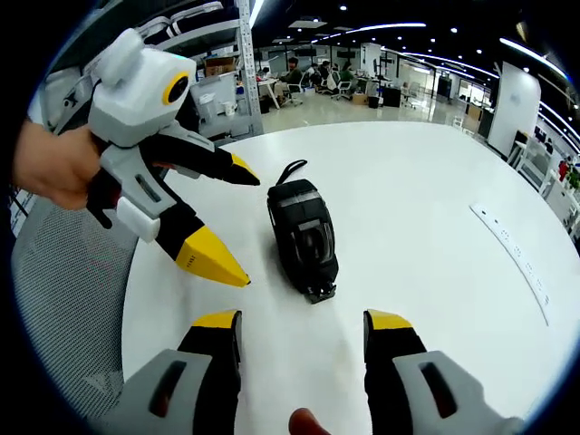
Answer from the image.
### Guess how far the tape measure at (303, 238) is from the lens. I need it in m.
0.150 meters.

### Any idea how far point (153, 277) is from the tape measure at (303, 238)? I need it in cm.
21.4 centimeters.

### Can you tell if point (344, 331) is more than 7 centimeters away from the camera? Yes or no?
Yes.

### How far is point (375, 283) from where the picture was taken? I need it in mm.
182 millimeters.

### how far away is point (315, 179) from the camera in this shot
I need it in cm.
31.7 centimeters.

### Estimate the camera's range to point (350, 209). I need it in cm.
26.0 centimeters.

